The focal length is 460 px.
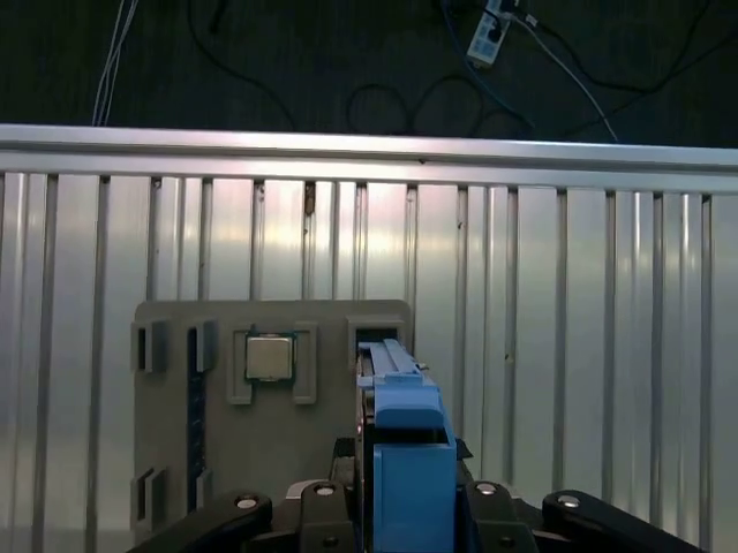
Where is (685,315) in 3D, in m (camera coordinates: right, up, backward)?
(0.256, -0.026, -0.364)

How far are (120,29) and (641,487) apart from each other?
58.08 inches

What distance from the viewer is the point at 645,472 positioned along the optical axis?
35.8 centimetres

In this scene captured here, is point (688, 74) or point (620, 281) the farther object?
point (688, 74)

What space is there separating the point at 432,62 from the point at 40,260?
1124mm

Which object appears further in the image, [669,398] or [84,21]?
[84,21]

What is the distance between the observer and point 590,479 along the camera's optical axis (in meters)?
0.356

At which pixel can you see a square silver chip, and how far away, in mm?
(268, 358), 331 mm

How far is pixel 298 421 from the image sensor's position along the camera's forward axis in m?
0.342

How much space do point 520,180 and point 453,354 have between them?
5.82 inches

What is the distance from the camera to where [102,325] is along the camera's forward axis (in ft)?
1.150

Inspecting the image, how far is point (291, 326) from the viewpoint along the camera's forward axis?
341 mm

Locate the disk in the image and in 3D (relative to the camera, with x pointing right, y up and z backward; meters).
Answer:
[406,438], at (0.010, -0.041, -0.120)

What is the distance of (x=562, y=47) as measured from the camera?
4.037ft

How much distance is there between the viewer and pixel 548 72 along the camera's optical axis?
48.29 inches

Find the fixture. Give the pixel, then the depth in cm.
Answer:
[174,462], 33.9 cm

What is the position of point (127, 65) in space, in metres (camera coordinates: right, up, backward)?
(-0.635, 0.579, -1.198)

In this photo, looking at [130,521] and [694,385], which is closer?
[130,521]

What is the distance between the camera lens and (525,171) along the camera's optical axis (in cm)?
36.2

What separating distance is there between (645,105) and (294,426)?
1.347 metres
